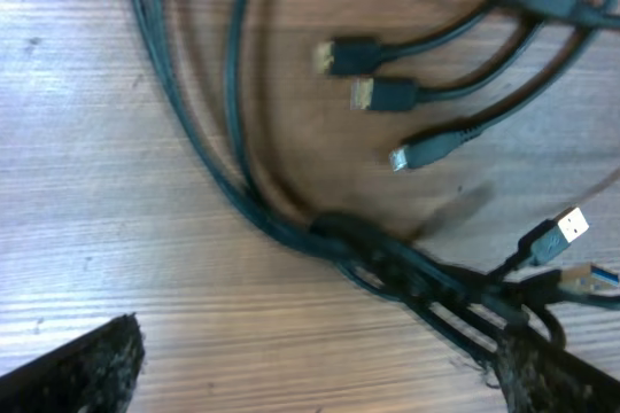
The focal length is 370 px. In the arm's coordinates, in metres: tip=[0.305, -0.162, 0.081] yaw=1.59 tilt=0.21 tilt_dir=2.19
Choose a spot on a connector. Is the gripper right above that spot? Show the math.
Connector: pixel (348, 56)
Spot straight below the gripper: (289, 213)
Error right in the image ≈ 0.024 m
Error up in the image ≈ 0.071 m
Image right, in the arm's axes = (cos(yaw), sin(yaw)) = (cos(1.59), sin(1.59)) = (-0.019, 1.000)
Image up, in the arm's axes = (-sin(yaw), cos(yaw)) = (-1.000, -0.019)
Move = error right · image right + error up · image up = 0.024 · (-0.019, 1.000) + 0.071 · (-1.000, -0.019) = (-0.071, 0.023) m
Goal = tip + move = (0.305, -0.162) + (-0.071, 0.023) = (0.234, -0.139) m
Length of the move = √((-0.071)² + 0.023²) = 0.075 m
Lined up (within 0.02 m)? 0.075 ≥ 0.02, so no
